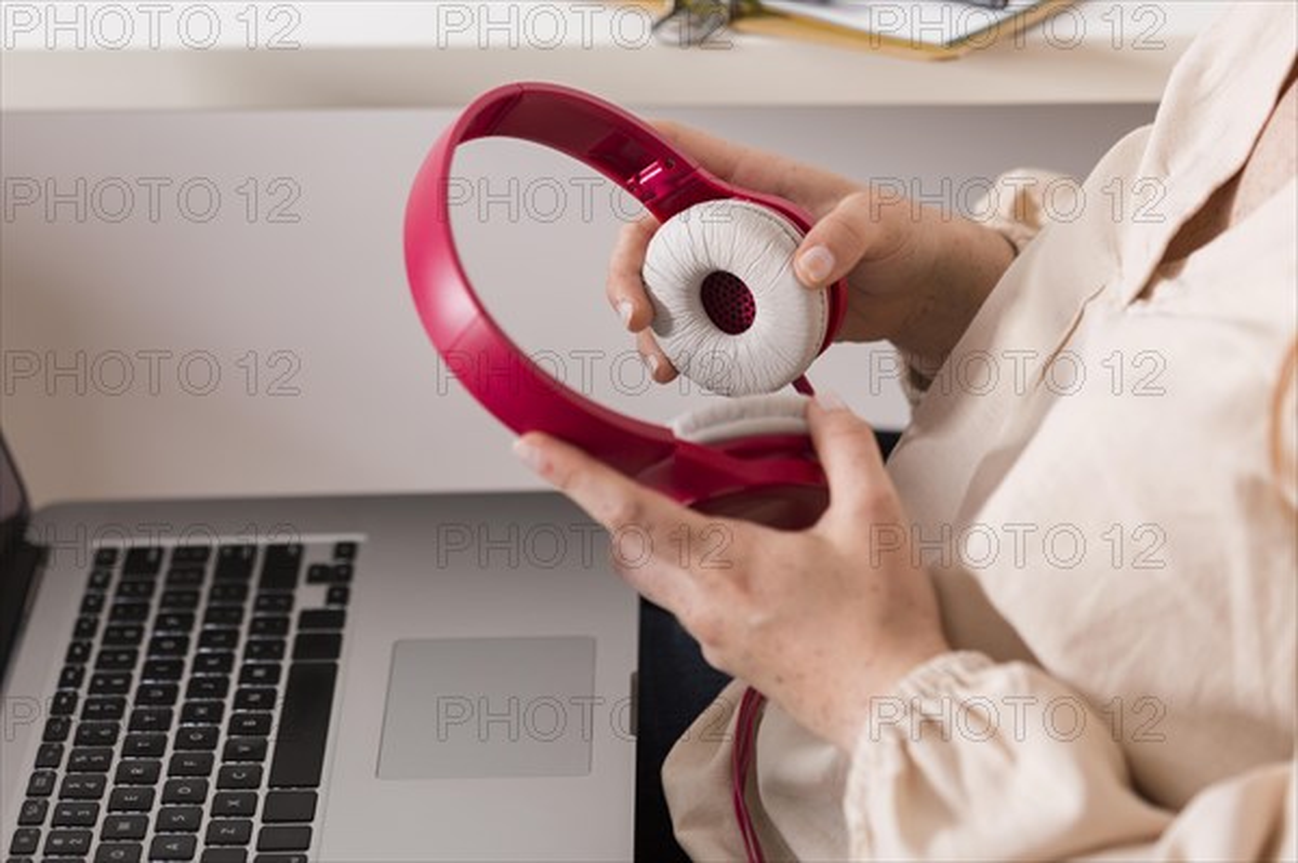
1. How broad is the headphone ear cup near (734, 297) (cm)?
7.1 centimeters
2. distance the headphone ear cup near (734, 297) and the pink headphone near (526, 396)
Give it in cm.
11.6 centimeters
3. Please tell me whether the laptop trackpad or the headphone ear cup near (734, 297) is farther from the camera.
The laptop trackpad
4. wondering how long the pink headphone is
Give it in cm.
18.0 centimeters
